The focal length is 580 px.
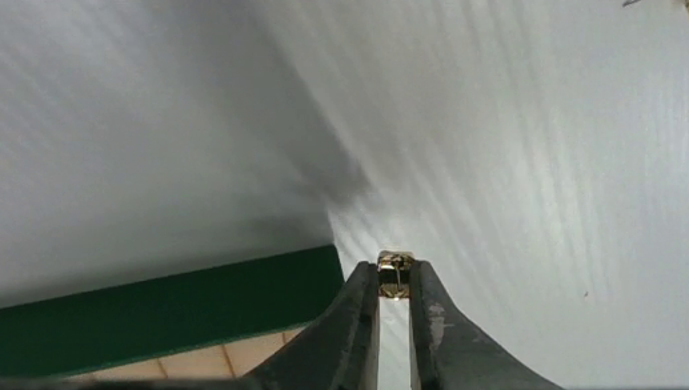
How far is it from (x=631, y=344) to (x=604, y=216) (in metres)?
0.09

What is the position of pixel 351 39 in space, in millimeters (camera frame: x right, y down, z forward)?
(2, -32, 120)

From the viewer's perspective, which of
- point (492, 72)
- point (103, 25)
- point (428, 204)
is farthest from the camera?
point (428, 204)

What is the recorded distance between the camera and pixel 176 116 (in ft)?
0.41

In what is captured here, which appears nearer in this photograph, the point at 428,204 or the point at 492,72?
the point at 492,72

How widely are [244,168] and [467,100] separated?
5.5 centimetres

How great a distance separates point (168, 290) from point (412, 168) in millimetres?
70

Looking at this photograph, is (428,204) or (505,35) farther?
(428,204)

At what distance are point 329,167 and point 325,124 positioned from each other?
0.01 m

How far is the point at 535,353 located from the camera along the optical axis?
0.723 ft

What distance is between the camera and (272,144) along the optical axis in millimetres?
135

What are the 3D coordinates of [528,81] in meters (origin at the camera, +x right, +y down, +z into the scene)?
(0.044, -0.027, 0.135)

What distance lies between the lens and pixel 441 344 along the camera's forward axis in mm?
87

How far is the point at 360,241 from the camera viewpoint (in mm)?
161

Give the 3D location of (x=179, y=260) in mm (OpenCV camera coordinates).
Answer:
(-42, 17, 154)

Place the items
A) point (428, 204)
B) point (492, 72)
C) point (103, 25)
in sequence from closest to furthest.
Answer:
point (103, 25) < point (492, 72) < point (428, 204)

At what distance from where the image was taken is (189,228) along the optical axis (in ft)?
0.48

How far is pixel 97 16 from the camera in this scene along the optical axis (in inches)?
4.33

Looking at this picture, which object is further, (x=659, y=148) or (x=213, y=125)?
(x=659, y=148)

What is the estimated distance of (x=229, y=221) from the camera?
14.8 cm

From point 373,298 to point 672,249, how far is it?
13.4 centimetres

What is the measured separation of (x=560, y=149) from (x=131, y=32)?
0.11m

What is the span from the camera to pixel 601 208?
170mm
